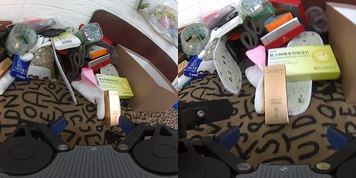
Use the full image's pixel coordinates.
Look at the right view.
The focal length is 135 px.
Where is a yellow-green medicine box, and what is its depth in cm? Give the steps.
Location: (303, 62)
Edge pixels: (267, 65), (336, 61)
Apparent size = sqrt((336 - 267)^2 + (65 - 61)^2) = 69 px
Real size ≈ 11.7 cm
Distance = focal length * real size / apparent size = 135 * 11.7 / 69 = 22.9 cm
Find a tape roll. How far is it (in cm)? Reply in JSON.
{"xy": [194, 37], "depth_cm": 31.8}
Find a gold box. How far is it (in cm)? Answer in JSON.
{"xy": [275, 94], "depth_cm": 17.7}
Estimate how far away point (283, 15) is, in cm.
26.8
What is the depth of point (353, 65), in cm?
17.3
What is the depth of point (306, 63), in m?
0.214
